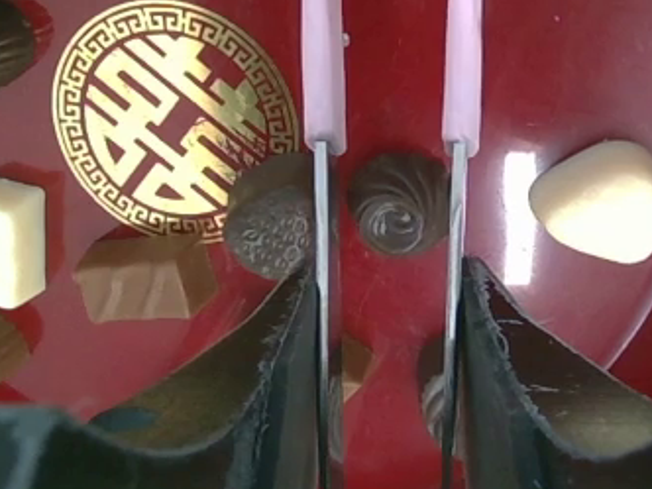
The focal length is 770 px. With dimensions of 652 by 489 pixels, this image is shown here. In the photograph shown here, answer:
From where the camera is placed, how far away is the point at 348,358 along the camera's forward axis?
22.3 centimetres

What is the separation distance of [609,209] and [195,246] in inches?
4.46

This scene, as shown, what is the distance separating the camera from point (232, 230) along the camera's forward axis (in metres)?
0.20

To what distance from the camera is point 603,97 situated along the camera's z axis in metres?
0.18

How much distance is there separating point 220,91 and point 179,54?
0.01m

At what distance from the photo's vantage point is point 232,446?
69mm

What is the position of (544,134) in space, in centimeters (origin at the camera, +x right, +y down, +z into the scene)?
(5.6, -2.8, 19.0)

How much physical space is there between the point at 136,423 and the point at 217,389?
0.01m

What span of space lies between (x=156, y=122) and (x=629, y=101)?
125 millimetres

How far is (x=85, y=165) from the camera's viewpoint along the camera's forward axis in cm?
22.4

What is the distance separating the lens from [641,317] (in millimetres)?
206

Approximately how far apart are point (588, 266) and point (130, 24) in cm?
13.8

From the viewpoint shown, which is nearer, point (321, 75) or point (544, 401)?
point (544, 401)

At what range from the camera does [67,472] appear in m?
0.04

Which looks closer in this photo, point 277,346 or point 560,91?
point 277,346

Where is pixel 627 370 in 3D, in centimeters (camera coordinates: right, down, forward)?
(8.4, 3.5, 21.0)

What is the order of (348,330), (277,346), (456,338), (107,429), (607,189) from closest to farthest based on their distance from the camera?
1. (107,429)
2. (277,346)
3. (456,338)
4. (607,189)
5. (348,330)

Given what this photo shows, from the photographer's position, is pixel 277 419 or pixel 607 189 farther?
pixel 607 189

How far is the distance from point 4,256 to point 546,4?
163 millimetres

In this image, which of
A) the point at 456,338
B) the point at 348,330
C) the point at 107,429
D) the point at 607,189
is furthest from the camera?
the point at 348,330

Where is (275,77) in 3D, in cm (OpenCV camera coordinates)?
(-1.3, -4.3, 19.9)

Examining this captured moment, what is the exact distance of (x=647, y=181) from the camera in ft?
0.57

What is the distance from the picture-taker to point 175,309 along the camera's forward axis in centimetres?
22.0
